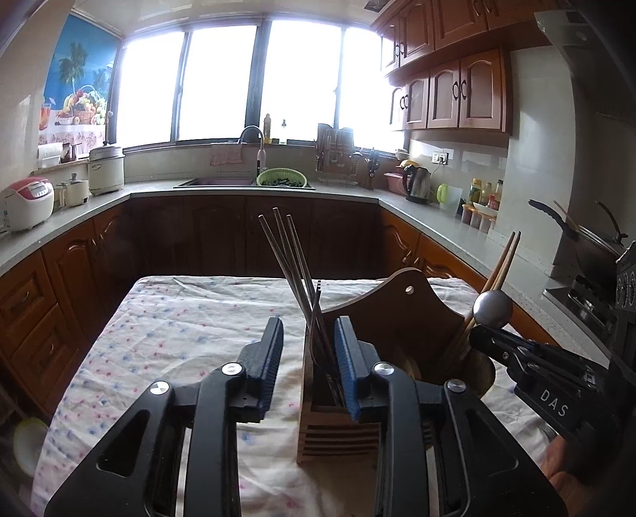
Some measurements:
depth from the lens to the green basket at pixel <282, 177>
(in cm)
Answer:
It's 149.4 cm away.
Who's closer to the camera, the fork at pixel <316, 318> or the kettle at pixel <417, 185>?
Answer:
It's the fork.
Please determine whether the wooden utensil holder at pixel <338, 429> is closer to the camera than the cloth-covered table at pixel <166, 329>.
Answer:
yes
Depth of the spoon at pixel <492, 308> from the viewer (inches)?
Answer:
Around 5.8 in.
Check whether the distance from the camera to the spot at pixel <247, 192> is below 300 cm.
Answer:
yes
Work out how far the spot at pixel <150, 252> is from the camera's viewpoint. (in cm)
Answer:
126.5 cm.
